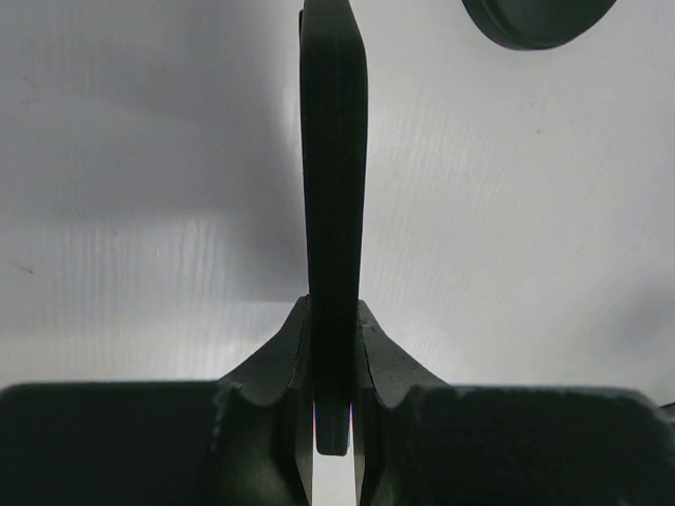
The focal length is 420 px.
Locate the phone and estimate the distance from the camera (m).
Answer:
(334, 158), 0.078 m

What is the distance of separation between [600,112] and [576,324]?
18.4cm

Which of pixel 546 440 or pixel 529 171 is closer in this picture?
pixel 546 440

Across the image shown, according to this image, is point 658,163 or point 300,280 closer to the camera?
point 300,280

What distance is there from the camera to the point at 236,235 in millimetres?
189

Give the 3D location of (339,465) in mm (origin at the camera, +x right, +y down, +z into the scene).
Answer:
(-1, 147, 294)

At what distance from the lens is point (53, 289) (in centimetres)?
16.4

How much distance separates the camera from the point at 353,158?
78 millimetres

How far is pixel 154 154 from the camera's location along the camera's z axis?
0.526 feet

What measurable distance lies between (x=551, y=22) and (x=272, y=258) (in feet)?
0.59

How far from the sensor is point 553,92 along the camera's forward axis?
23.6 cm

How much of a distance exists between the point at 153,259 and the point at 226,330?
0.05 meters

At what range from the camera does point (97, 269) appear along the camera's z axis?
0.553 feet

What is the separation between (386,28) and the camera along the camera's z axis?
179 mm

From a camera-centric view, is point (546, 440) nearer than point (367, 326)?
Yes

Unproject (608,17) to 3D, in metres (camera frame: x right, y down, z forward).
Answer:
(0.151, -0.137, 0.231)

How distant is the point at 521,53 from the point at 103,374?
26.2 centimetres

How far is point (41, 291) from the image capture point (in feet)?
0.54
